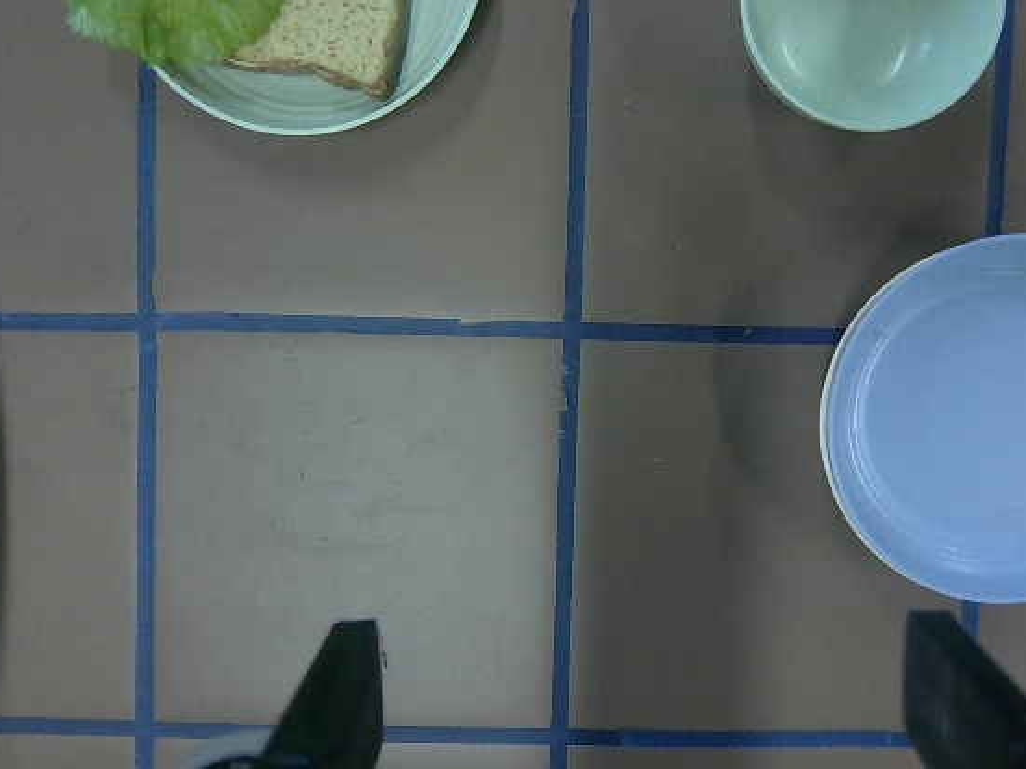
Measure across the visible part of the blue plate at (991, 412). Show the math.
Real size ≈ 20.0 cm
Edges: (988, 239), (988, 601)
Size in pixels = 601 − 239 = 362 px
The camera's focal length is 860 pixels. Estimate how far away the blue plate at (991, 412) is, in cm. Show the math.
Distance = focal length × real size ÷ size in pixels = 860 × 20.0 ÷ 362 = 47.5 cm
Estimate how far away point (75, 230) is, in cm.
48.2
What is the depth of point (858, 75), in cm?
48.2
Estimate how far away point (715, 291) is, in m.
0.491
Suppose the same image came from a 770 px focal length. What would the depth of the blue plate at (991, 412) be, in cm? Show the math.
Distance = focal length × real size ÷ size in pixels = 770 × 20.0 ÷ 362 = 42.5 cm
